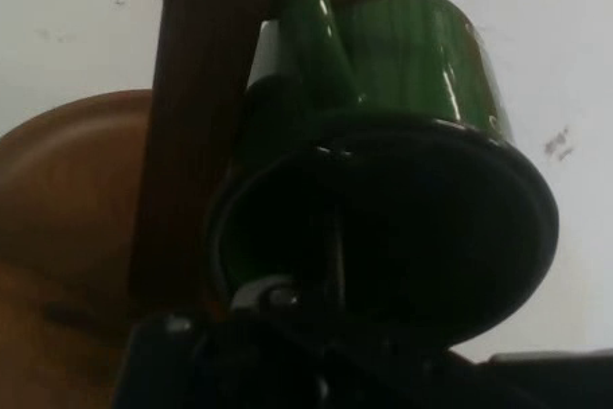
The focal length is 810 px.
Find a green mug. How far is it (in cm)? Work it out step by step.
Location: (377, 125)
Endpoints: (243, 109), (551, 193)
Size in pixels = sqrt((551 - 243)^2 + (193 - 109)^2) = 319 px
True size: about 8.1 cm
Depth = focal length * true size / size in pixels = 810 * 8.1 / 319 = 20.6 cm
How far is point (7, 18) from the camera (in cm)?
35.8
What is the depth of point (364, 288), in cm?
23.2
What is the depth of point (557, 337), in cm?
32.1
